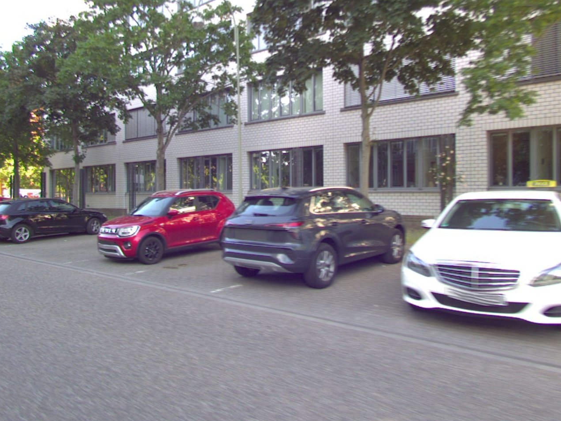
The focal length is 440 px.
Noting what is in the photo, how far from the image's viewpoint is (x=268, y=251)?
21.8ft

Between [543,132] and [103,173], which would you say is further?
[103,173]

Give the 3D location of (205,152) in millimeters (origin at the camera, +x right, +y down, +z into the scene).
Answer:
(-4243, -3158, 24396)

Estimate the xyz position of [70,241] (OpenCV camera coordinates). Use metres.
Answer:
(-6.93, 1.01, 14.12)

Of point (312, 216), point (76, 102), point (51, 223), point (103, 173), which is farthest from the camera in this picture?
point (103, 173)

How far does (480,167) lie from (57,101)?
17836 mm

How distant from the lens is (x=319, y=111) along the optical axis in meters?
20.2

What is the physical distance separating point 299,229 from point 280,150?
1517cm

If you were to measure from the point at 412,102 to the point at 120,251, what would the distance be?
12789 mm

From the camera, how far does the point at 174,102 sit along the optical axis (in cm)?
1638

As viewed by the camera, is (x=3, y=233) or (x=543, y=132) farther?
(x=543, y=132)

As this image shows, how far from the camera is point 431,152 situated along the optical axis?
60.2 feet

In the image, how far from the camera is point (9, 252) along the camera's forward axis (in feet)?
38.4

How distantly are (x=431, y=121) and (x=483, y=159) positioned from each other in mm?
2319

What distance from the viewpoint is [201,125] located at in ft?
67.5

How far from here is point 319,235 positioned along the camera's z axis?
21.6 ft

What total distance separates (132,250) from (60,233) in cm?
740

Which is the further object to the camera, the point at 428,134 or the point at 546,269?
the point at 428,134

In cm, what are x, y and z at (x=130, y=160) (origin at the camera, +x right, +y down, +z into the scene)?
(-1008, -323, 2878)

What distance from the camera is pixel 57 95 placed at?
65.0ft

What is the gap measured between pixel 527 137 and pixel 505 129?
3.66 m

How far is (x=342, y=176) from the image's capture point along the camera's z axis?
19.3m

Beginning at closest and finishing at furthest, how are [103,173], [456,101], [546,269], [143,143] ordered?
[546,269]
[456,101]
[143,143]
[103,173]
